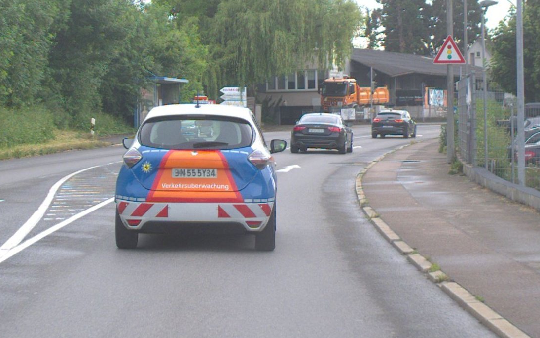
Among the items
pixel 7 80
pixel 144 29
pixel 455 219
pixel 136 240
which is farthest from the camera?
pixel 144 29

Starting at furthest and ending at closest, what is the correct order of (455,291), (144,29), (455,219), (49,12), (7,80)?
(144,29) > (49,12) > (7,80) > (455,219) > (455,291)

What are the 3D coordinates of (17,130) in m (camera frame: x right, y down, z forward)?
(-8.22, -1.23, 54.65)

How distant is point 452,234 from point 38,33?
154 ft

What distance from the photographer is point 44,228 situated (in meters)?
20.2

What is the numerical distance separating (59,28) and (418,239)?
52.0 m

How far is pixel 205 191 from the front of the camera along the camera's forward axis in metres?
16.9

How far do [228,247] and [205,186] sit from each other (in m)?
0.66

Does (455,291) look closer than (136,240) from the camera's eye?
Yes

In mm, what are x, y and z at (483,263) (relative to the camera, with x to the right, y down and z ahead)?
(2033, 890, 16232)

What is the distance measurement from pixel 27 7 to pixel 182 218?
138 ft

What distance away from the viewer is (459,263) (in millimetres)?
16329

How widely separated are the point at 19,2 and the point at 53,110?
7096mm

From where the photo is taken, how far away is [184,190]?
55.6 ft

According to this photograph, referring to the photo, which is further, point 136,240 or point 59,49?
point 59,49

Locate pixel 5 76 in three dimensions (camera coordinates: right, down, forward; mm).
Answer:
(-8849, -3065, 56263)

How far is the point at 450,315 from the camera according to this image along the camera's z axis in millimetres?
12579

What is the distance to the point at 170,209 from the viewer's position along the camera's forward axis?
55.3ft

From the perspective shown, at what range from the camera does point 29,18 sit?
5802cm

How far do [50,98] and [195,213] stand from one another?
2010 inches

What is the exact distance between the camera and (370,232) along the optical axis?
2049 cm

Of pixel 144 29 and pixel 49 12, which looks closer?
pixel 49 12

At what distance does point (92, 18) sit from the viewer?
73882 mm
